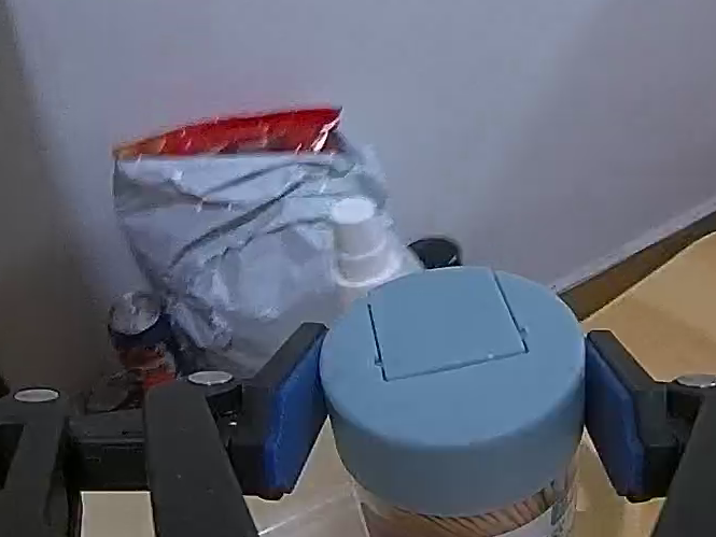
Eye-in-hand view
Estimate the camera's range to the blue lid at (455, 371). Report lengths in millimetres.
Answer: around 120 mm
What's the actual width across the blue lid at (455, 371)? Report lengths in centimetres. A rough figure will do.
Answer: around 4 cm
